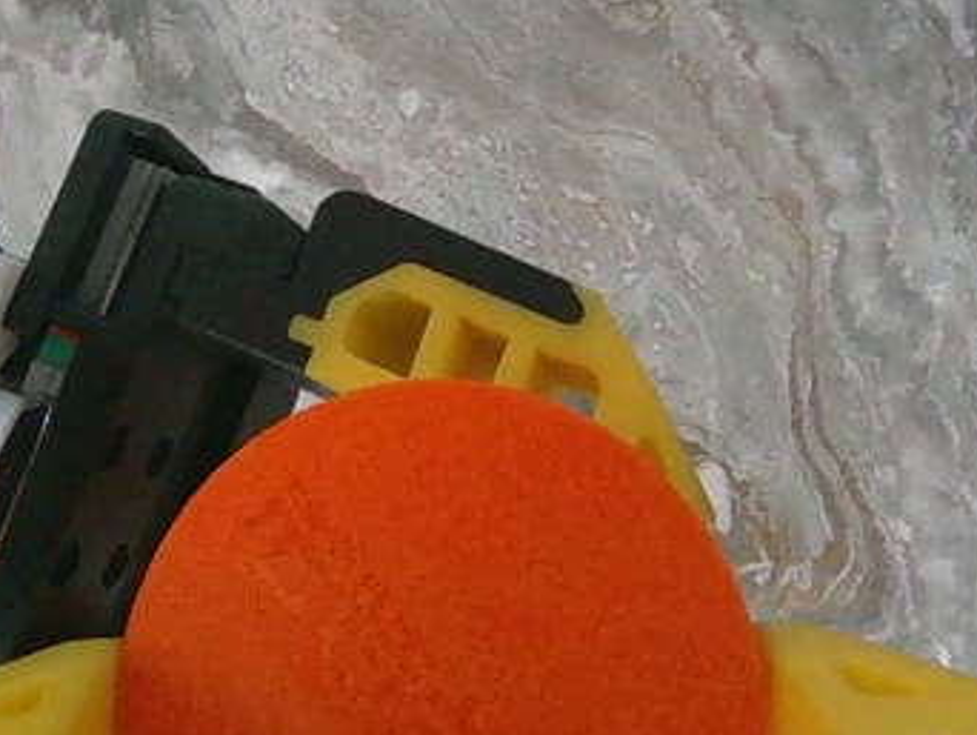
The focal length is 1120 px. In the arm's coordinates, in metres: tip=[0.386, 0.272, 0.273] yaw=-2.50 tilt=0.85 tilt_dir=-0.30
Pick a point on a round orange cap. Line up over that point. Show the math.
Round orange cap: at (441, 679)
Where the gripper would land: (442, 690)
Offset right in the image ≈ 0.007 m
Offset up in the image ≈ 0.003 m
Image right, in the arm's axes = (cos(yaw), sin(yaw)) = (cos(-2.50), sin(-2.50)) = (-0.801, -0.598)
Image up, in the arm's axes = (-sin(yaw), cos(yaw)) = (0.598, -0.801)
Move = offset right × image right + offset up × image up = 0.007 × (-0.801, -0.598) + 0.003 × (0.598, -0.801) = (-0.004, -0.007) m
Goal = tip + move = (0.386, 0.272) + (-0.004, -0.007) = (0.382, 0.265) m
Length of the move = √((-0.004)² + (-0.007)²) = 0.008 m
Lined up already (within 0.02 m)? 0.008 < 0.02, so yes
